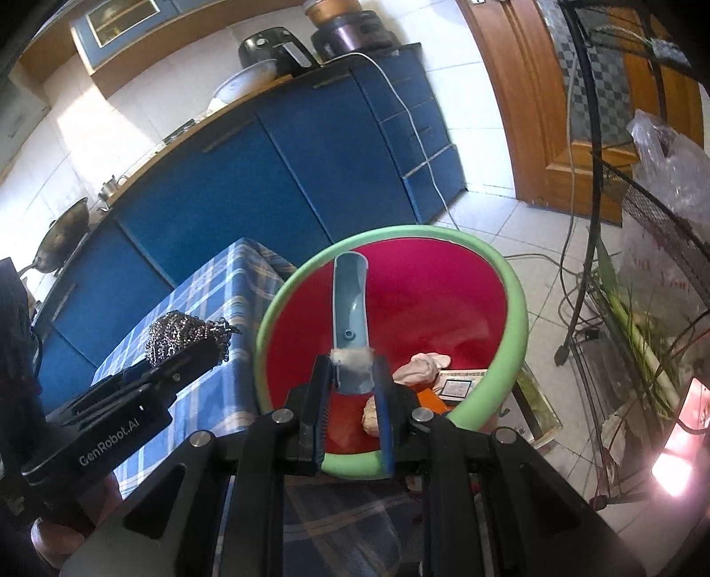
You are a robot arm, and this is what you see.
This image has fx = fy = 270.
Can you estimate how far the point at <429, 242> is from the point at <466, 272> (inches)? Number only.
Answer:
2
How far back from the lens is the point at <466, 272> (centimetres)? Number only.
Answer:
25
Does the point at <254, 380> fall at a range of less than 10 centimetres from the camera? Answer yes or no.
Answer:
No
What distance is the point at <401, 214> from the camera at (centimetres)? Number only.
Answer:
105
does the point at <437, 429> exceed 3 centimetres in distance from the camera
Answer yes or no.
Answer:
Yes
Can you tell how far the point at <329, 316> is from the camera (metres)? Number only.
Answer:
0.33
